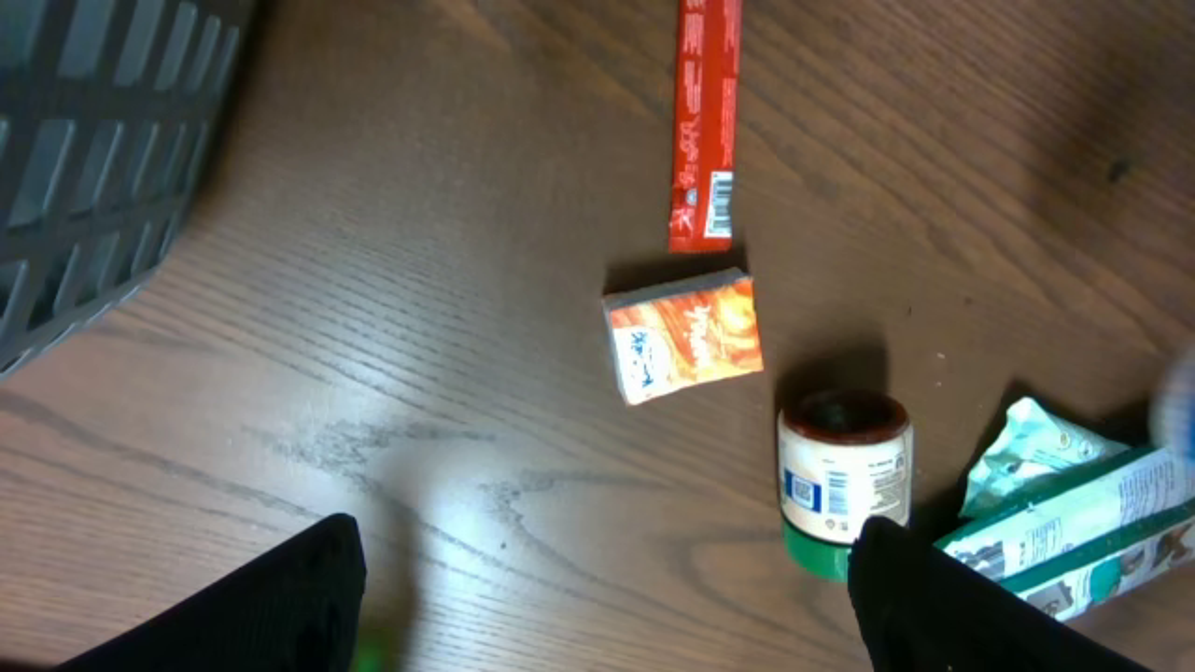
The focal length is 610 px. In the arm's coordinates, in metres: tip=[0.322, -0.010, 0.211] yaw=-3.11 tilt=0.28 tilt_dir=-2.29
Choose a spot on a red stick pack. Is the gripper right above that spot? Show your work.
Red stick pack: at (695, 223)
Going straight down, the gripper lands at: (515, 294)
Error right in the picture ≈ 0.089 m
Error up in the picture ≈ 0.036 m
Picture right, in the arm's axes = (cos(yaw), sin(yaw)) = (cos(-3.11), sin(-3.11)) = (-1.000, -0.032)
Picture up, in the arm's axes = (-sin(yaw), cos(yaw)) = (0.032, -1.000)
Move = error right × picture right + error up × picture up = 0.089 × (-1.000, -0.032) + 0.036 × (0.032, -1.000) = (-0.088, -0.039) m
Target = tip + move = (0.322, -0.010) + (-0.088, -0.039) = (0.234, -0.049) m
Distance to move = √((-0.088)² + (-0.039)²) = 0.096 m
Lined up (within 0.02 m)? 0.096 ≥ 0.02, so no
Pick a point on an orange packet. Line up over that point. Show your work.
Orange packet: at (682, 325)
Going straight down, the gripper lands at: (515, 294)
Error right in the picture ≈ 0.078 m
Error up in the picture ≈ -0.011 m
Picture right, in the arm's axes = (cos(yaw), sin(yaw)) = (cos(-3.11), sin(-3.11)) = (-1.000, -0.032)
Picture up, in the arm's axes = (-sin(yaw), cos(yaw)) = (0.032, -1.000)
Move = error right × picture right + error up × picture up = 0.078 × (-1.000, -0.032) + (-0.011) × (0.032, -1.000) = (-0.078, 0.009) m
Target = tip + move = (0.322, -0.010) + (-0.078, 0.009) = (0.244, -0.001) m
Distance to move = √((-0.078)² + 0.009²) = 0.079 m
Lined up before the move (within 0.02 m)? 0.079 ≥ 0.02, so no
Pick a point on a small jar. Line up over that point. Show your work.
Small jar: at (844, 435)
Going straight down, the gripper lands at: (515, 294)
Error right in the picture ≈ 0.156 m
Error up in the picture ≈ -0.064 m
Picture right, in the arm's axes = (cos(yaw), sin(yaw)) = (cos(-3.11), sin(-3.11)) = (-1.000, -0.032)
Picture up, in the arm's axes = (-sin(yaw), cos(yaw)) = (0.032, -1.000)
Move = error right × picture right + error up × picture up = 0.156 × (-1.000, -0.032) + (-0.064) × (0.032, -1.000) = (-0.158, 0.059) m
Target = tip + move = (0.322, -0.010) + (-0.158, 0.059) = (0.164, 0.049) m
Distance to move = √((-0.158)² + 0.059²) = 0.169 m
Lined up before the move (within 0.02 m)? 0.169 ≥ 0.02, so no
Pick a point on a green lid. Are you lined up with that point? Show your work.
Green lid: at (818, 557)
Going straight down, the gripper lands at: (515, 294)
Error right in the picture ≈ 0.154 m
Error up in the picture ≈ -0.136 m
Picture right, in the arm's axes = (cos(yaw), sin(yaw)) = (cos(-3.11), sin(-3.11)) = (-1.000, -0.032)
Picture up, in the arm's axes = (-sin(yaw), cos(yaw)) = (0.032, -1.000)
Move = error right × picture right + error up × picture up = 0.154 × (-1.000, -0.032) + (-0.136) × (0.032, -1.000) = (-0.158, 0.131) m
Target = tip + move = (0.322, -0.010) + (-0.158, 0.131) = (0.164, 0.121) m
Distance to move = √((-0.158)² + 0.131²) = 0.205 m
Lined up (within 0.02 m)? 0.205 ≥ 0.02, so no
